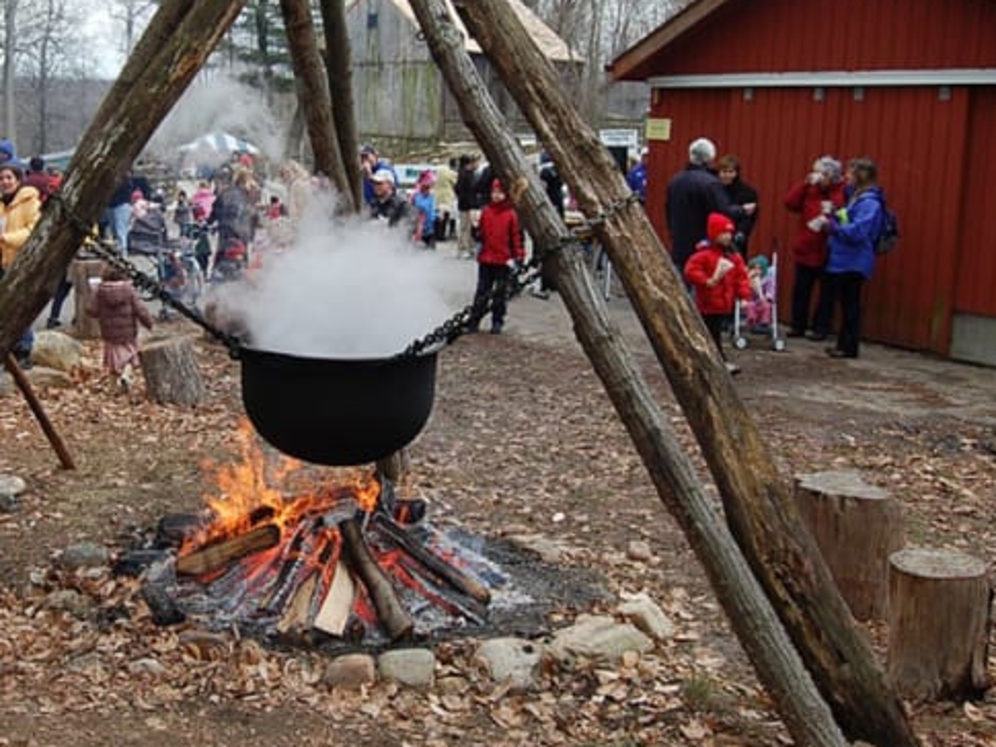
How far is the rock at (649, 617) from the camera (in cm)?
515.2
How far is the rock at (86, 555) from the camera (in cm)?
595.7
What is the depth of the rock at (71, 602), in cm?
539.5
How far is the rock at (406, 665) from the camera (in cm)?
469.5
